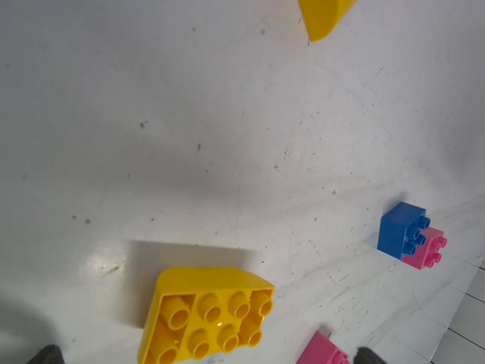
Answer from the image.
### First claim: the yellow lego brick at (209, 309) is closer to the camera than the blue brick at (400, 239). Second claim: the blue brick at (400, 239) is closer to the camera than the yellow lego brick at (209, 309). Which should be accepted, the first claim or the second claim?
the first claim

### With only the camera's flash as light, would the yellow lego brick at (209, 309) receive less flash light than the blue brick at (400, 239)?
no

### After the wrist spins the camera half a turn around its viewing axis, where would the blue brick at (400, 239) be relative to the yellow lego brick at (209, 309): right or left?
left

### To spot the blue brick at (400, 239) near the beginning of an edge-to-edge sweep of the photo, should the sweep begin at the right or left edge?
right

